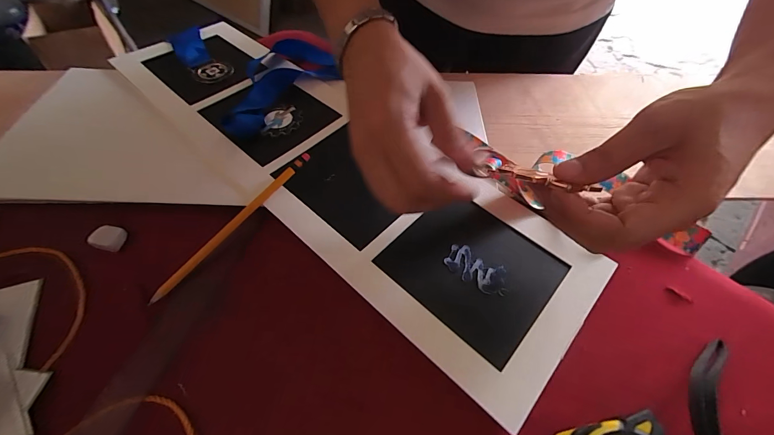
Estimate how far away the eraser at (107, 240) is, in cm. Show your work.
Edges: (86, 238), (127, 238)
True span ≈ 3.3 cm
Span in pixels = 127 - 86 = 41 px
Focal length ≈ 340 px
Distance = focal length × true span / span in pixels = 340 × 3.3 / 41 = 27.4 cm
